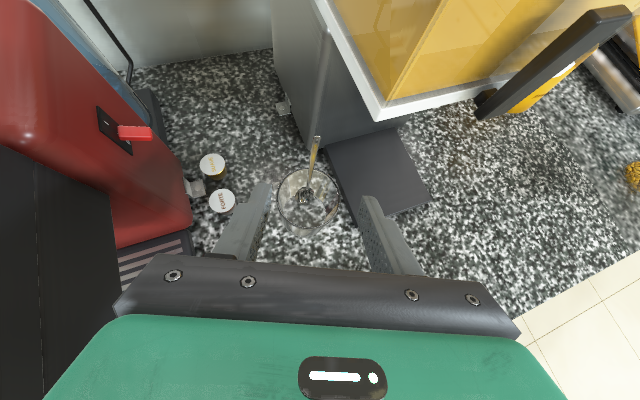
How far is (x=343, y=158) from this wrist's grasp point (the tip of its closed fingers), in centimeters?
24.5

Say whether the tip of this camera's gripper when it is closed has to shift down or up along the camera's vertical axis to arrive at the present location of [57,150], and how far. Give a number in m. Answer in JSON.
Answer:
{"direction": "up", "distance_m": 0.031}

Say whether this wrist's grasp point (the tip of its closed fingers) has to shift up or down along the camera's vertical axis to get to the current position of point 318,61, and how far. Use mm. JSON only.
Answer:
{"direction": "up", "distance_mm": 144}

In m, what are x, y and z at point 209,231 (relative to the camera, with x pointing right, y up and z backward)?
(-0.164, -0.047, -0.348)

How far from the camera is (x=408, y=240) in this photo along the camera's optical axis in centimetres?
38.4

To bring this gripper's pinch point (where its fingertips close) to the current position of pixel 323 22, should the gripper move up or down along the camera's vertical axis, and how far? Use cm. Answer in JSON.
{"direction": "up", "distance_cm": 16.0}

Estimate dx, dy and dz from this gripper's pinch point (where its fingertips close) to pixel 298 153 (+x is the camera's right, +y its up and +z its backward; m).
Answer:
(-0.034, 0.082, -0.243)

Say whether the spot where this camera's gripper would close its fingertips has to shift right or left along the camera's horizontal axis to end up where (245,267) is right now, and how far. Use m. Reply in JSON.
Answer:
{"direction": "left", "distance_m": 0.020}

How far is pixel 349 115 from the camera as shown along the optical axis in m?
0.34

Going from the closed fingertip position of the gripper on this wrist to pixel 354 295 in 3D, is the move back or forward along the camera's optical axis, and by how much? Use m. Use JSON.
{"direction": "back", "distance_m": 0.095}

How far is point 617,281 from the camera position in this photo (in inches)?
55.42

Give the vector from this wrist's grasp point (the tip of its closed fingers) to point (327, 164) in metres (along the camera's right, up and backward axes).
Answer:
(0.016, 0.063, -0.243)

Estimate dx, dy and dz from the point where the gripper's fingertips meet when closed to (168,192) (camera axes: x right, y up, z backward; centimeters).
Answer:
(-17.5, 1.0, -11.1)

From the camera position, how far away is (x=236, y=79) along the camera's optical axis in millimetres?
439

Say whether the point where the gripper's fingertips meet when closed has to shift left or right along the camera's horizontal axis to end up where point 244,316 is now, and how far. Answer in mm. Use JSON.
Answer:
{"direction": "left", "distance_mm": 16}

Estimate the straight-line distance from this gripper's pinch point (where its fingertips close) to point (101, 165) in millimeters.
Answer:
160

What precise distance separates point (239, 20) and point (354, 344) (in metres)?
0.52

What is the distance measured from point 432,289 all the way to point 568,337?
1.90 meters

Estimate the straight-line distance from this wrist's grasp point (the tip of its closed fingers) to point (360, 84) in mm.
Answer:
96

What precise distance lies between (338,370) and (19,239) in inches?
6.44
